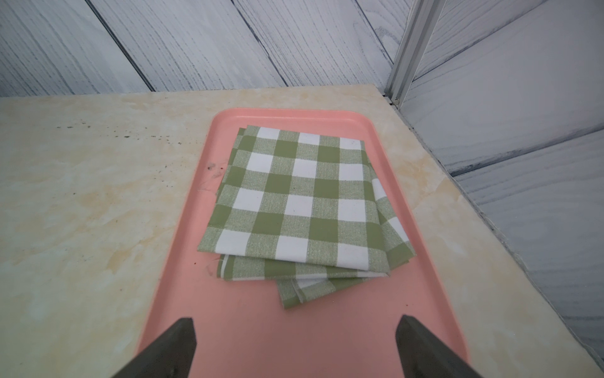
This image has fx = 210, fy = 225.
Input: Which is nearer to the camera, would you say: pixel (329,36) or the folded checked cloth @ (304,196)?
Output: The folded checked cloth @ (304,196).
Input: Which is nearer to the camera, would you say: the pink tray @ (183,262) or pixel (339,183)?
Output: The pink tray @ (183,262).
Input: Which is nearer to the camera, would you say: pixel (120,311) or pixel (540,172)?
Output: Pixel (120,311).
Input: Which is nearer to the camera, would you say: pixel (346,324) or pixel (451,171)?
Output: Pixel (346,324).
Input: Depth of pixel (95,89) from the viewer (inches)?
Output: 14 inches.
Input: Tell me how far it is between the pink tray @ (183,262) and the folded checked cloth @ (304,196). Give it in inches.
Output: 5 inches.
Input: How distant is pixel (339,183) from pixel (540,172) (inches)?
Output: 9 inches.
